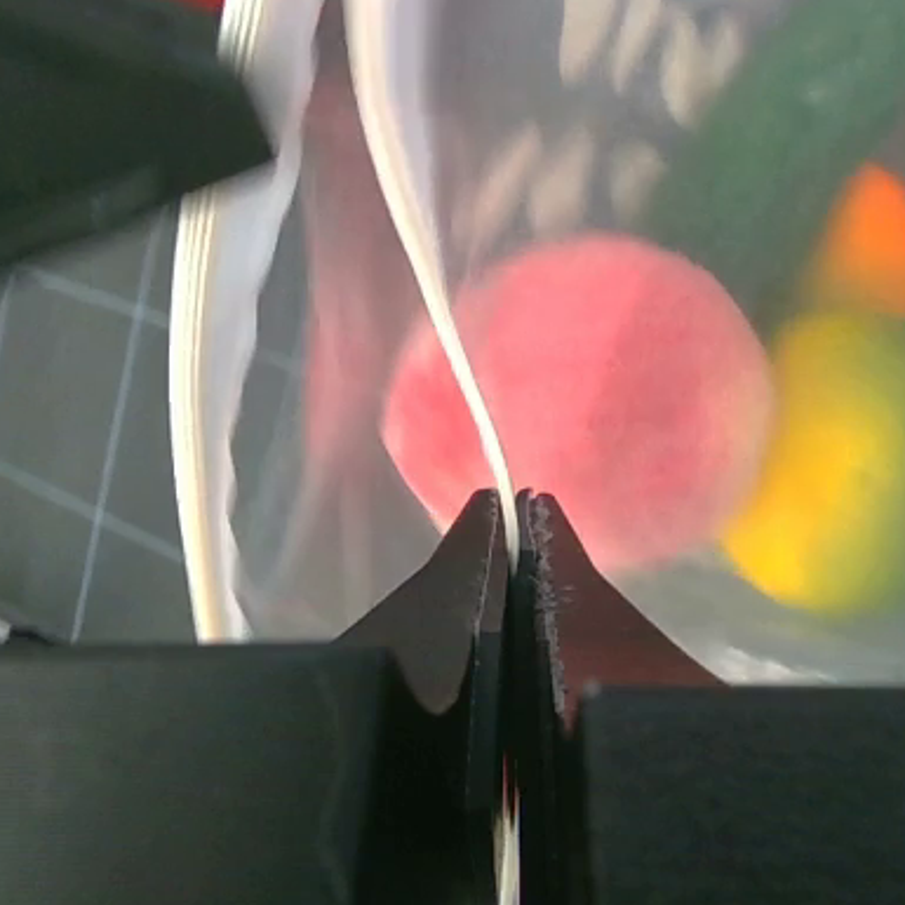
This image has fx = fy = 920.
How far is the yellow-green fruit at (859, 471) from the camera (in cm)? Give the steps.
Real size ≈ 10.3 cm
Edges: (821, 612), (901, 319)
Apparent size = √((901 - 821)² + (612 - 319)²) = 304 px
Depth = focal length × real size / apparent size = 920 × 10.3 / 304 = 31.2 cm
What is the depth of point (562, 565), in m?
0.11
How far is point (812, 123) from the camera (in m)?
0.32
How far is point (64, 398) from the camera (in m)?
0.48
